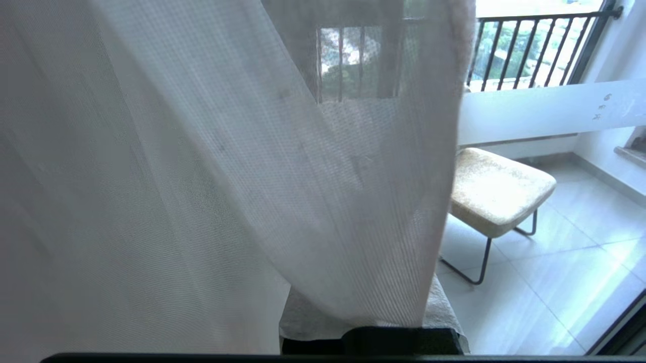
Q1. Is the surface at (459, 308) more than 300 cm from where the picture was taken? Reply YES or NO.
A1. NO

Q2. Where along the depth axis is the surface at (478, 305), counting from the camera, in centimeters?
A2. approx. 160.6 cm

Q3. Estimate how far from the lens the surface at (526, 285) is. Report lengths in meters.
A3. approx. 1.696 m

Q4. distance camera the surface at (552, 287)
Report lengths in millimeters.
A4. approx. 1690 mm

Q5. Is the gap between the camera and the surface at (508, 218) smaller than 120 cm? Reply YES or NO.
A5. NO

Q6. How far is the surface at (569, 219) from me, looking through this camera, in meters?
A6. approx. 2.068 m

